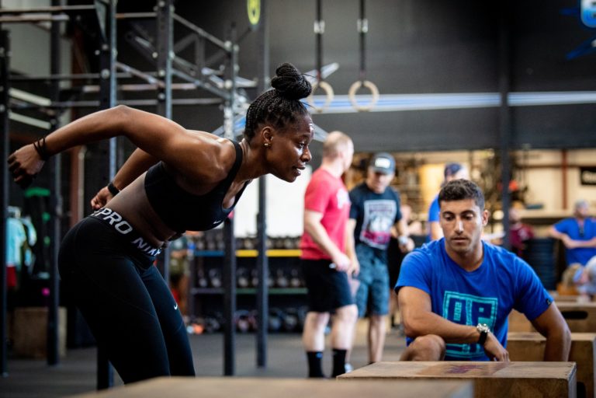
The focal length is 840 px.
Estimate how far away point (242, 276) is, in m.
10.762
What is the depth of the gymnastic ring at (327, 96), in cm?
846.9
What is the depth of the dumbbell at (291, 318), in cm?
1036.7
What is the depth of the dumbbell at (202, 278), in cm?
1093.0
